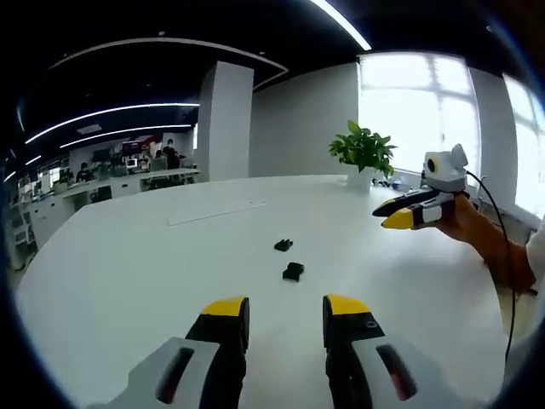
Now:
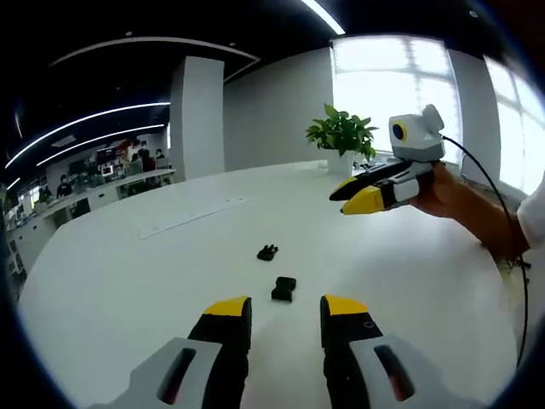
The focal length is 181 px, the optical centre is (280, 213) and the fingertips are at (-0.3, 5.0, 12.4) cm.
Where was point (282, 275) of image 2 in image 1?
[293, 261]
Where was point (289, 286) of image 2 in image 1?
[298, 270]
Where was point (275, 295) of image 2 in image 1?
[286, 275]
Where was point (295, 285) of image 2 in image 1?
[303, 270]
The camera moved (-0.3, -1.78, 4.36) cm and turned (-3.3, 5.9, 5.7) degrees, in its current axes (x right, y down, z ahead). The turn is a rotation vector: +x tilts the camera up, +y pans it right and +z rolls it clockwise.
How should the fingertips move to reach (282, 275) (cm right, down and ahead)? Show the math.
In image 1: (293, 261)
Lens distortion: small
Without the rotation = (293, 261) rotated by (3.3, -5.9, -5.7) degrees = (278, 249)
Parallax in y = 249 − 275 = -26 px
Pixels from centre = 249 − 213 = 36 px
Depth = (focal length × move down − pixels from centre × move ahead) ÷ parallax = (181 × (-1.78) − 36 × 4.36) ÷ (-26) = (-322.18 − 156.96) ÷ (-26) = -479.14 ÷ (-26) = 18.4 cm
Right of the camera ≈ 0.2 cm
Down from the camera ≈ 6.6 cm
Offset = (right, down, depth) − fingertips = (0.2, 6.6, 18.4) − (-0.3, 5.0, 12.4) = (0.5, 1.6, 6.0) cm
Between the fingers? no
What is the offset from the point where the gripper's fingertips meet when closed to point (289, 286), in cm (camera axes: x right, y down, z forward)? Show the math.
In image 1: (298, 270)
Lens distortion: small
Without the rotation = (298, 270) rotated by (3.3, -5.9, -5.7) degrees = (284, 257)
Parallax in y = 257 − 286 = -29 px
Pixels from centre = 257 − 213 = 44 px
Depth = (focal length × move down − pixels from centre × move ahead) ÷ parallax = (181 × (-1.78) − 44 × 4.36) ÷ (-29) = (-322.18 − 191.84) ÷ (-29) = -514.02 ÷ (-29) = 17.7 cm
Right of the camera ≈ 1.0 cm
Down from the camera ≈ 7.6 cm
Offset = (right, down, depth) − fingertips = (1.0, 7.6, 17.7) − (-0.3, 5.0, 12.4) = (1.3, 2.6, 5.3) cm
Between the fingers? no
